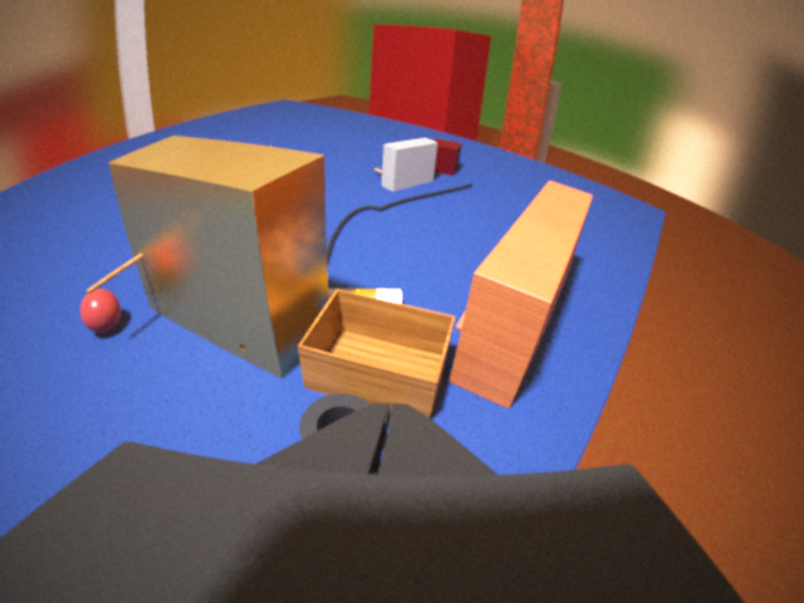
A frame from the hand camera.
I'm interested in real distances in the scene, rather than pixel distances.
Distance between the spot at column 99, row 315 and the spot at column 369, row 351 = 25.3 cm
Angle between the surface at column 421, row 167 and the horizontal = 90°
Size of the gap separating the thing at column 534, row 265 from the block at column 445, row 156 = 28.0 cm
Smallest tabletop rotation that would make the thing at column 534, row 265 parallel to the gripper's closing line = 62°
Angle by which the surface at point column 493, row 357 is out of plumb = 0°
